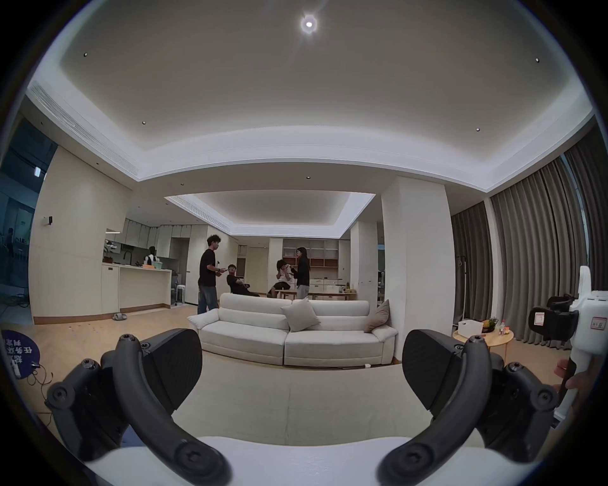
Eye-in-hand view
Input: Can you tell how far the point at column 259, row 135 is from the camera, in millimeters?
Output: Maybe 1890 millimeters.
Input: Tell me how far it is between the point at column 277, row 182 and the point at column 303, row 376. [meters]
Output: About 2.289 meters.
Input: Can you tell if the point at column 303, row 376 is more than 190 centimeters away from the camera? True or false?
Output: False
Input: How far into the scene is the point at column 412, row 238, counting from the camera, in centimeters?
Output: About 187.3 centimeters.
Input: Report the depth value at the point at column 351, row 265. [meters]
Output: The camera is 4.432 meters from the point at column 351, row 265.
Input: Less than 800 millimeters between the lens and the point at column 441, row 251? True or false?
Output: False
